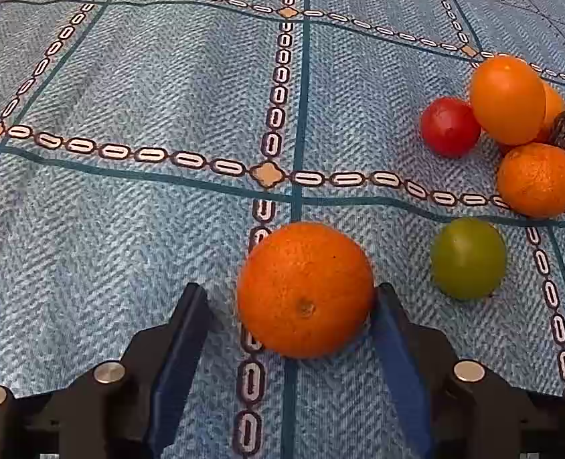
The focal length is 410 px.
From this vantage point, how far off is the point at column 71, row 292?
(a) 6.4cm
(b) 24.5cm
(c) 3.3cm
(d) 12.5cm

d

Which is closer: the point at column 179, row 140, the point at column 237, row 348?
(a) the point at column 237, row 348
(b) the point at column 179, row 140

a

So how far is the point at column 71, row 292 from the point at column 225, row 227?
(a) 9.4cm
(b) 6.0cm

b

